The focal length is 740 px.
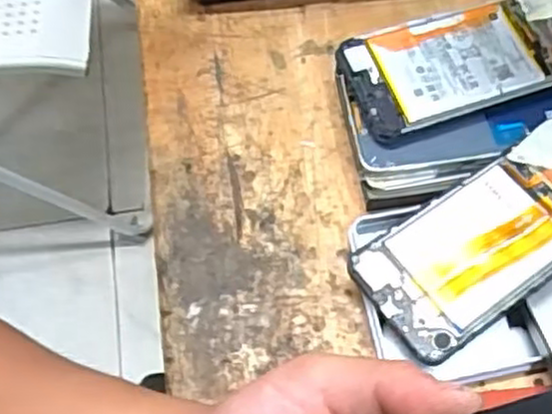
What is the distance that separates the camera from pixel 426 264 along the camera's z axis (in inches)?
14.91

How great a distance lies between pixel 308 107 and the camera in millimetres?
457

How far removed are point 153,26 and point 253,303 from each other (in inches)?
7.74

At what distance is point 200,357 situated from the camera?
390 millimetres

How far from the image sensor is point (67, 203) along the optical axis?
1.06m

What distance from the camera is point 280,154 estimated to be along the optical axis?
444 mm

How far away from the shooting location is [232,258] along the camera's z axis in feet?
1.36

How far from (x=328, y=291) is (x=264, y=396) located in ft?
0.48

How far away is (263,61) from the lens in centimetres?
47.4

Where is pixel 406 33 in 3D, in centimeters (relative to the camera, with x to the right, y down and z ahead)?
(8.1, -10.5, 44.8)

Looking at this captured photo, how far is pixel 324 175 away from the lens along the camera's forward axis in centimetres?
43.6

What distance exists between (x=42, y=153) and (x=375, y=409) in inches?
42.32

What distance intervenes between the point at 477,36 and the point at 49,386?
1.005ft

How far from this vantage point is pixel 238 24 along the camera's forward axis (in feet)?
1.60

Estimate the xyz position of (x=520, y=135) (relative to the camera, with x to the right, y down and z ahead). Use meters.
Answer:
(0.145, -0.042, 0.423)

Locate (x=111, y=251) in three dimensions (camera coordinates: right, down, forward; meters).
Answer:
(-0.246, 0.071, 1.174)
